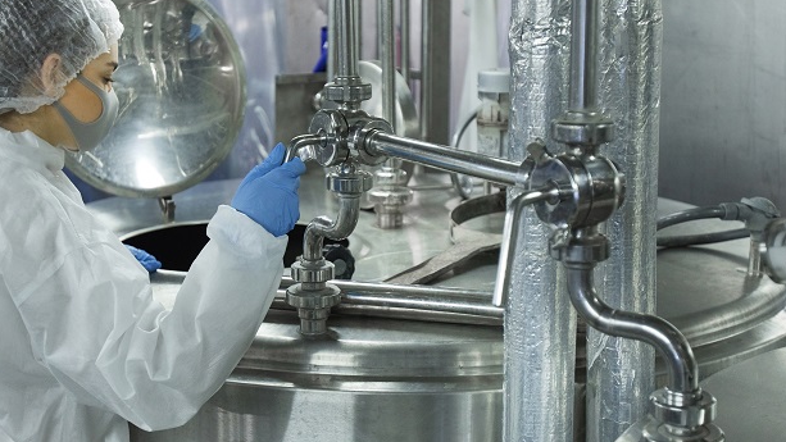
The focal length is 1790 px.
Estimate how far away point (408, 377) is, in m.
3.23
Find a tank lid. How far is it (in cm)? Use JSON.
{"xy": [166, 89], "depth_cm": 423.3}
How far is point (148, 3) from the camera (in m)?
4.13
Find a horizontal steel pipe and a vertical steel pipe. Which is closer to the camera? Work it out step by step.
Horizontal steel pipe: pixel (445, 158), depth ≈ 298.0 cm
Vertical steel pipe: pixel (385, 1), depth ≈ 401.4 cm
Compare the depths: 298.0 < 401.4
Closer to the camera: horizontal steel pipe
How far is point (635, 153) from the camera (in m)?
2.93
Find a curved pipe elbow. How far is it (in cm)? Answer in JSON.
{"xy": [636, 329], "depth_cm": 269.3}
